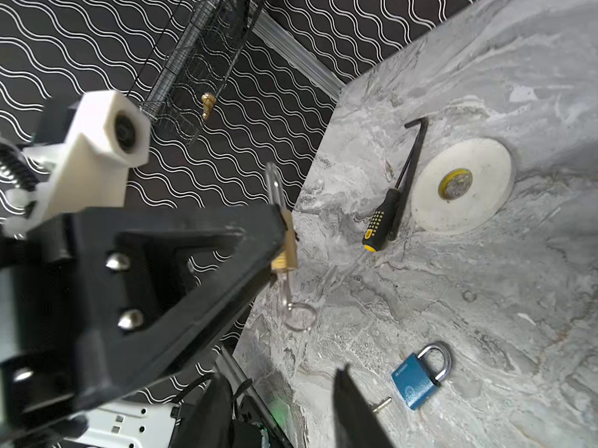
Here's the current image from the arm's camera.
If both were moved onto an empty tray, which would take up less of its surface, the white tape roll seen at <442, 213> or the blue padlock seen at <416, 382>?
the blue padlock
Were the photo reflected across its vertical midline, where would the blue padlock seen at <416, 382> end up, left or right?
left
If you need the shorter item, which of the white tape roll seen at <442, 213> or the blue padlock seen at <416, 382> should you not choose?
the white tape roll
